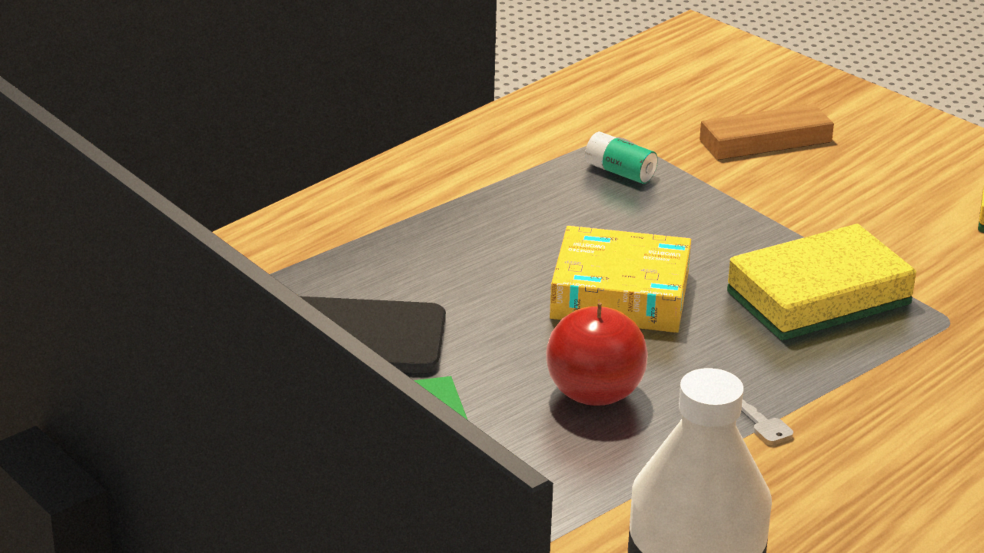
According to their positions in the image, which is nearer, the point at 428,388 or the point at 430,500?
the point at 430,500

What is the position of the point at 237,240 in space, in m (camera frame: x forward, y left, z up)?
(1.534, 0.184, 0.026)

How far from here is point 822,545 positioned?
4.124 ft

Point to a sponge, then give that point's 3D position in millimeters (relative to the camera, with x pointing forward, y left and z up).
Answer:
(820, 281), at (1450, -224, -3)

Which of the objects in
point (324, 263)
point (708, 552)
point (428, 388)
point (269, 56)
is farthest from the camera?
point (269, 56)

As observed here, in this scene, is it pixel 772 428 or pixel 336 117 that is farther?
pixel 336 117

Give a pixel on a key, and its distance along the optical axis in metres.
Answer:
(768, 427), 1.348 metres

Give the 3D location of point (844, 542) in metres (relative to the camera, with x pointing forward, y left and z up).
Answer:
(1.260, -0.209, -0.158)

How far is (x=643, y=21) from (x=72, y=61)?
5.558ft

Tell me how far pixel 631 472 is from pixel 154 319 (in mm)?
604

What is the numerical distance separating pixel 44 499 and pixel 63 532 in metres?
0.01

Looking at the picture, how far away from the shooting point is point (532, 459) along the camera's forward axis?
132.1cm

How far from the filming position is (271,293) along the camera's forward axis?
0.68 metres

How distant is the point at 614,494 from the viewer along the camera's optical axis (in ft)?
4.25

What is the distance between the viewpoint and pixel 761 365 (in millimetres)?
1414

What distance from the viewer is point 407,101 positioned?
203.2cm

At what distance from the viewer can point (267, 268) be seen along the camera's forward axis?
150.3cm

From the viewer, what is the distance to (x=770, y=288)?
144.1cm

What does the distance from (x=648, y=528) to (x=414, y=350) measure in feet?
1.31
